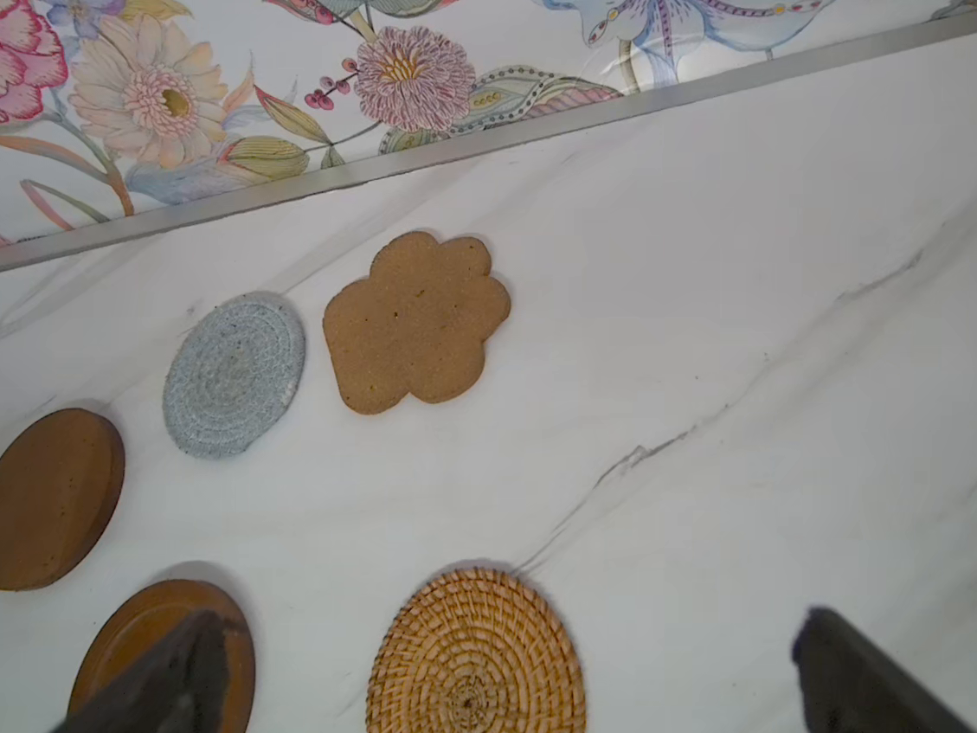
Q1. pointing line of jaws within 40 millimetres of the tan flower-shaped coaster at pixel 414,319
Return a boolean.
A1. False

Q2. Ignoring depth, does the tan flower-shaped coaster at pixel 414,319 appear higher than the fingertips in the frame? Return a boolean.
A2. True.

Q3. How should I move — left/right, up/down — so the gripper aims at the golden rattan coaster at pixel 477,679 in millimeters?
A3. Shift 16 millimetres left and 181 millimetres down.

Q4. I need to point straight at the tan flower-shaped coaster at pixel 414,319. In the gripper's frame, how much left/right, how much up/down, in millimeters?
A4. To center the tan flower-shaped coaster at pixel 414,319 on the tool axis, the gripper moves 62 millimetres left and 77 millimetres down.

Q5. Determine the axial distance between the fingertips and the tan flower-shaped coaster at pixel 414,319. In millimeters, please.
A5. The tan flower-shaped coaster at pixel 414,319 is 265 millimetres ahead.

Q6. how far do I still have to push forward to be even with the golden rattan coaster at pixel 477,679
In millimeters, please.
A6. 115 millimetres along the approach axis.

